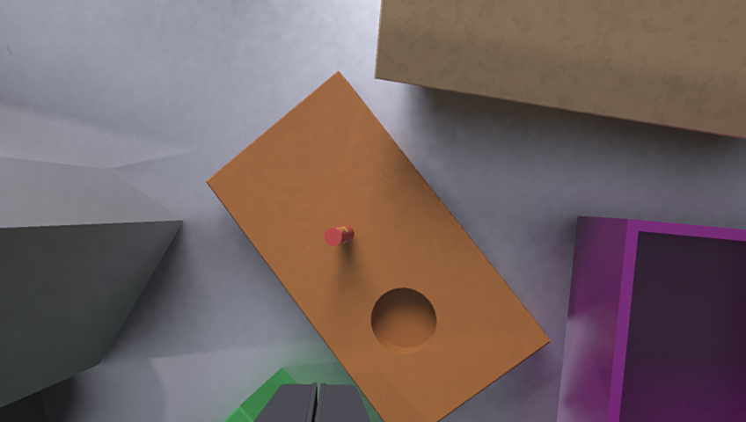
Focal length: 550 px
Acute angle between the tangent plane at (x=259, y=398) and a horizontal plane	90°
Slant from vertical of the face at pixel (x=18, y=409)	5°
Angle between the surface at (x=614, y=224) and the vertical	0°
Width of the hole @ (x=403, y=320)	0.02 m
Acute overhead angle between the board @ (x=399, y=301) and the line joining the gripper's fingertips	51°
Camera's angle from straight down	9°
